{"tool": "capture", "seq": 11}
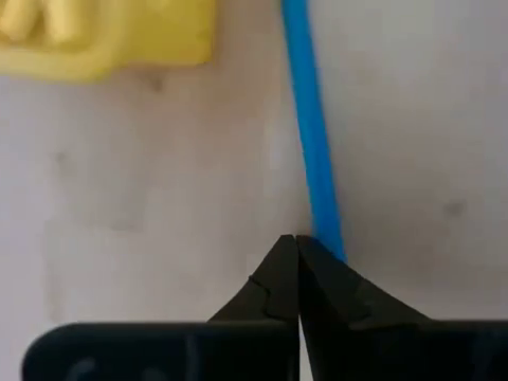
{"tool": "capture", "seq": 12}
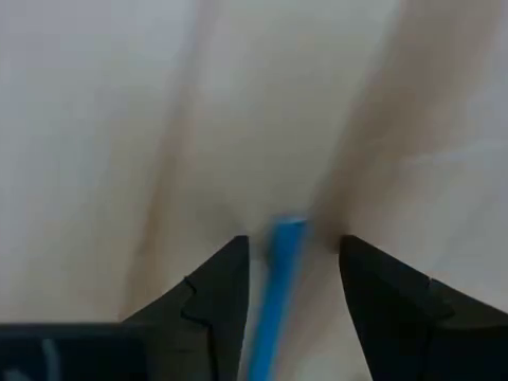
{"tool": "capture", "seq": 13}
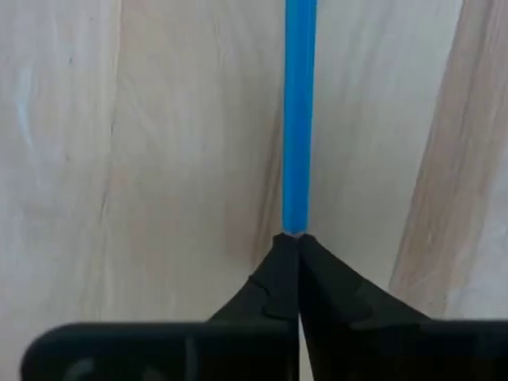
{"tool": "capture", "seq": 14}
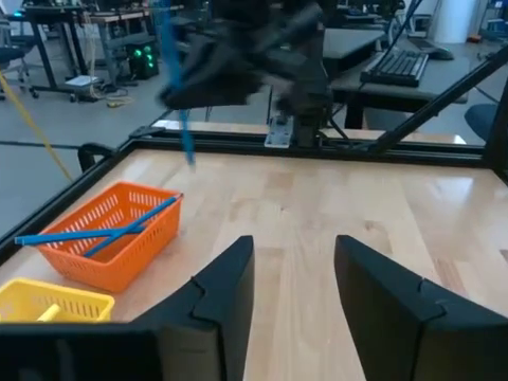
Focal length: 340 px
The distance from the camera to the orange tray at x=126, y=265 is 15.0 inches.
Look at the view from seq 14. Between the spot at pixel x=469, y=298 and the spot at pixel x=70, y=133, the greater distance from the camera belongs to the spot at pixel x=70, y=133.
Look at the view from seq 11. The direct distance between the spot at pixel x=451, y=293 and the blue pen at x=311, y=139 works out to 2.4 inches.
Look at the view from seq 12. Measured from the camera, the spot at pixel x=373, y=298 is 3.1 inches away.
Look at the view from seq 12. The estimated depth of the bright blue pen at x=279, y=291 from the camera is 4.7 inches.
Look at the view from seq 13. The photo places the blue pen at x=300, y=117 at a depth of 3.8 inches.
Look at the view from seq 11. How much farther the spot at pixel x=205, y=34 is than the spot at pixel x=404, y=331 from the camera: 2.6 inches.
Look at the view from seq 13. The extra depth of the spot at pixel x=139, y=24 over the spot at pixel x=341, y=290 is 1.0 inches.
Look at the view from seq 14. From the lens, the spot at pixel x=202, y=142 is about 28.7 inches away.
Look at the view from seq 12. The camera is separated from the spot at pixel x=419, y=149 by 3.8 inches.
